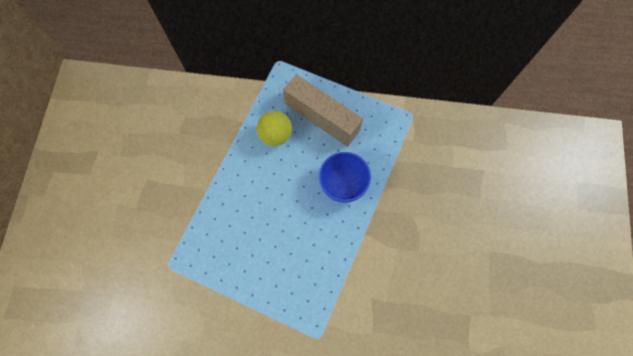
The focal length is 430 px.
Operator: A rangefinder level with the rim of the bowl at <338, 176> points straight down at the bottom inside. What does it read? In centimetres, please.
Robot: 3.8
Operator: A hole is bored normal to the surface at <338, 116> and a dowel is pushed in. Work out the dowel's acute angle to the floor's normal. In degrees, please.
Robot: 0
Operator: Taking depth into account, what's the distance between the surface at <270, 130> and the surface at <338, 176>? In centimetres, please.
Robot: 13.5
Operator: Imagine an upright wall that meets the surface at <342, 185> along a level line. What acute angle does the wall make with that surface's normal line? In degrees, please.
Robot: 0
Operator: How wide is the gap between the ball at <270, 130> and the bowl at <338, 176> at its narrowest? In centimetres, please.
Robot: 7.4
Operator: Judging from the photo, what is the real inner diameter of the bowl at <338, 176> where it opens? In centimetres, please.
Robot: 7.6
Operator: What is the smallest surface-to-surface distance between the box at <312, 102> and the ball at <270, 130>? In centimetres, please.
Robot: 2.7
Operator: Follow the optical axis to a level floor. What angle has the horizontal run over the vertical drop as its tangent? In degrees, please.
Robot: 17
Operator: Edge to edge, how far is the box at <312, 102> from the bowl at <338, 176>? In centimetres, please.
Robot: 2.5
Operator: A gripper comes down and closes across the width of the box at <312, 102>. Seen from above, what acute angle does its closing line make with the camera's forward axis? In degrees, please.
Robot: 37
